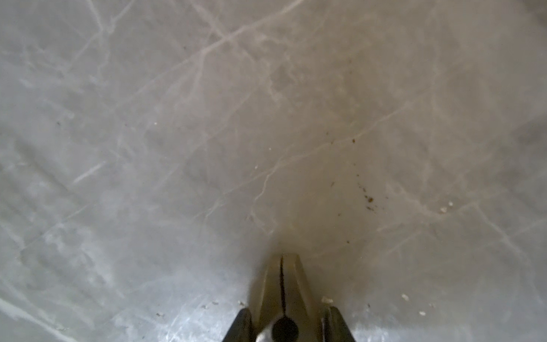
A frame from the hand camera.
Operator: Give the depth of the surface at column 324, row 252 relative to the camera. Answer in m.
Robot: 0.092 metres
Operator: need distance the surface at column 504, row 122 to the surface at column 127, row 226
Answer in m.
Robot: 0.139 metres
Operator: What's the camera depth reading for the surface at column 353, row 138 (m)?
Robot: 0.087 metres
